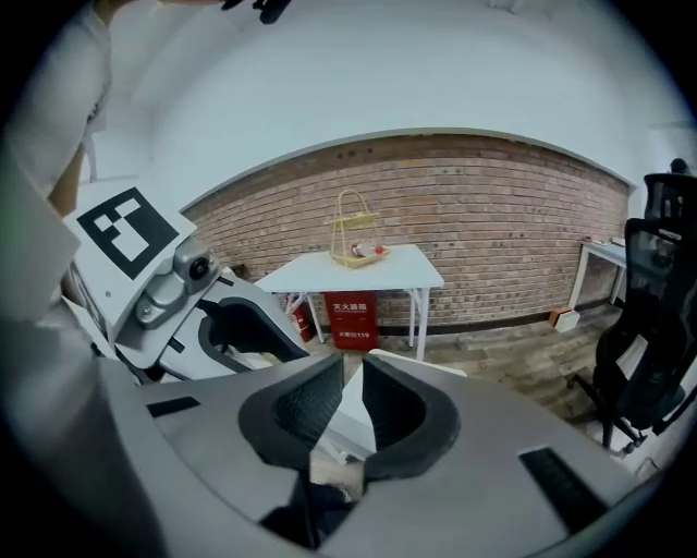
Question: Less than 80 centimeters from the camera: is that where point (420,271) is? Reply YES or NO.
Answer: YES

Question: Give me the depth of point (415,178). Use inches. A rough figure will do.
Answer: Its depth is about 35 inches.

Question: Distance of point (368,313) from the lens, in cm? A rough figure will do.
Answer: I'd say 106 centimeters.

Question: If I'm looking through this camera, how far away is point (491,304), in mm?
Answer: Approximately 1034 millimeters.

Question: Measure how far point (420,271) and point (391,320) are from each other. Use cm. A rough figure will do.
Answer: About 78 centimeters apart.

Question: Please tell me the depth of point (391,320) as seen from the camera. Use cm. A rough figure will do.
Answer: Approximately 128 centimeters.

